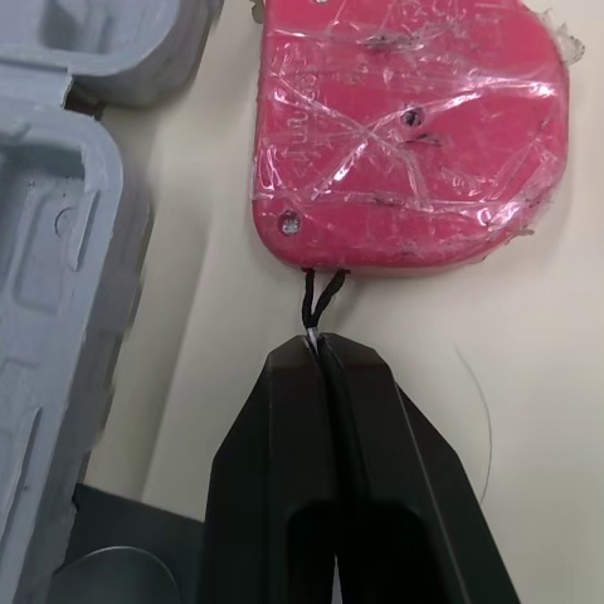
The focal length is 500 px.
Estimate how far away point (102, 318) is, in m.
0.10
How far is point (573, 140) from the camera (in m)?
0.10
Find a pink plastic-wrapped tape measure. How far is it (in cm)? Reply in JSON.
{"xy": [409, 137], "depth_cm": 9.1}
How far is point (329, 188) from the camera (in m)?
0.09
